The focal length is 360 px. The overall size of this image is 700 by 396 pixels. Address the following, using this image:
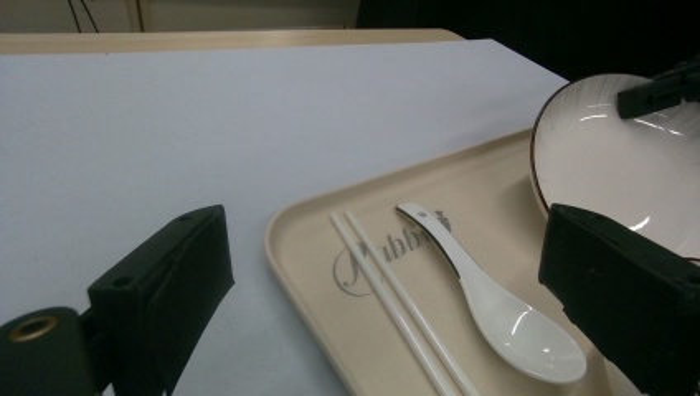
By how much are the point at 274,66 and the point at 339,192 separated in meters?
0.205

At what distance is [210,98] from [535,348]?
0.963 feet

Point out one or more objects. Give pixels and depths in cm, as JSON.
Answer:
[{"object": "chopsticks", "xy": [397, 311], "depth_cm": 18.8}]

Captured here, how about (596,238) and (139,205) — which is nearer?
(596,238)

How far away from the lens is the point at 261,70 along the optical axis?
0.363 m

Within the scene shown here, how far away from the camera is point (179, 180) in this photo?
0.746 feet

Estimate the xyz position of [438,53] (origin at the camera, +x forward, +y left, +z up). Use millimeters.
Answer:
(527, -129, 213)

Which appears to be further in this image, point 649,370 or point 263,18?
point 263,18

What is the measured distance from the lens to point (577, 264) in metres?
0.081

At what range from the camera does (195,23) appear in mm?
1425

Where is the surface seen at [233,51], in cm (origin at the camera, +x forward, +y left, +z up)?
(38.1, 12.5, 15.6)

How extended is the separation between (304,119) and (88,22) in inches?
51.77

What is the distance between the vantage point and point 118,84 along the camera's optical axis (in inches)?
11.37

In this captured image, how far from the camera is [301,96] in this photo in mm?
340

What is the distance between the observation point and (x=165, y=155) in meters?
0.241

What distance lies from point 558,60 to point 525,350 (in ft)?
3.675

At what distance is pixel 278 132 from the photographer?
0.289m

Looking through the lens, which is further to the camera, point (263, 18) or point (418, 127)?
point (263, 18)
